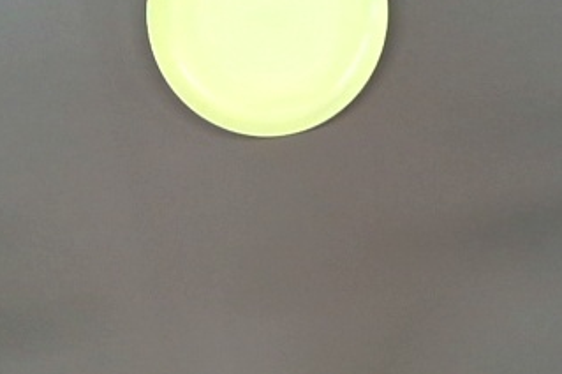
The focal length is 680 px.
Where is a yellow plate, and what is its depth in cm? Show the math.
Position in the image: (268, 11)
Edges: (147, 12), (388, 12)
Size in pixels = 388 − 147 = 241 px
Actual size ≈ 18.6 cm
Depth = focal length × actual size ÷ size in pixels = 680 × 18.6 ÷ 241 = 52.5 cm
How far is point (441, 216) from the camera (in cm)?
58.4
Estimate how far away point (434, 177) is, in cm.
57.3
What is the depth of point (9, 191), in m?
0.594
